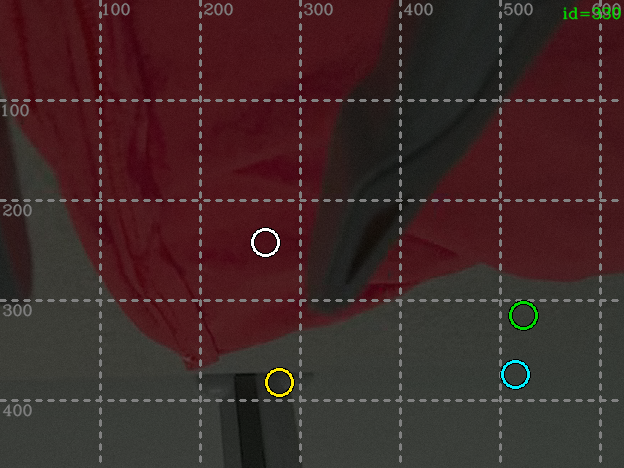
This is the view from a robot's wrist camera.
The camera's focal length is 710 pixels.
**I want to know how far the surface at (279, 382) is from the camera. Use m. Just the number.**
0.776

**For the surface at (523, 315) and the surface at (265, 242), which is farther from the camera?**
surface at (523, 315)

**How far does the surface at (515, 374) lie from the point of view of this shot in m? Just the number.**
0.837

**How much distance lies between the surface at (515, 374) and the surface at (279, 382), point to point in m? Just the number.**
0.262

